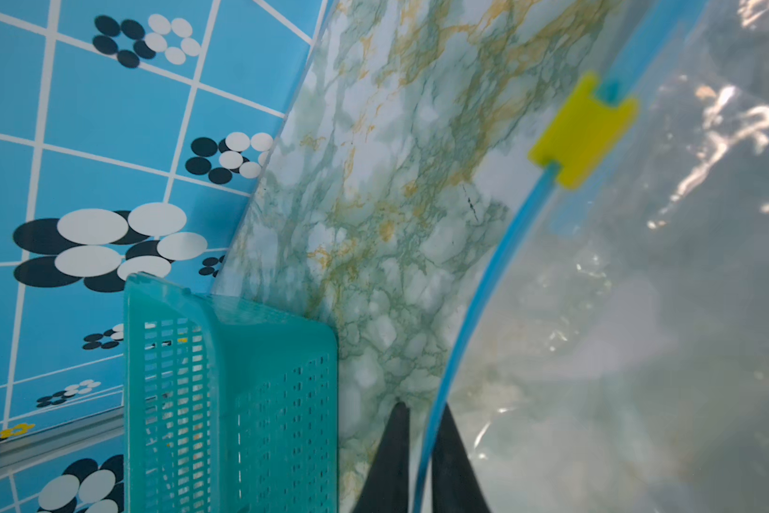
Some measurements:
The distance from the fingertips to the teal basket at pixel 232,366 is 5.0 inches.
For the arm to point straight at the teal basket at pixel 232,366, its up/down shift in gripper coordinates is 1.9 inches down.
